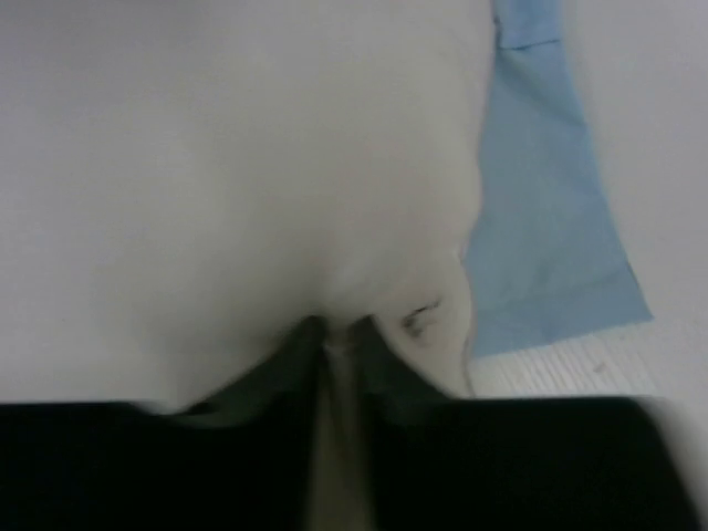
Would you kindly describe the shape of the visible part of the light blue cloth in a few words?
Tapered strip, wider at the bottom
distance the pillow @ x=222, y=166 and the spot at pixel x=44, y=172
around 10.3 centimetres
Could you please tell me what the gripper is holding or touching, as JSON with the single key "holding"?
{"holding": "soft whitish fabric item"}
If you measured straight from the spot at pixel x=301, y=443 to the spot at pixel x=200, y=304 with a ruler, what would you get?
around 13.0 centimetres
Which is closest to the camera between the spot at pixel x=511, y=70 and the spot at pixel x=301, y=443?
the spot at pixel x=301, y=443
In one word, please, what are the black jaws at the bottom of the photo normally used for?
Gripping
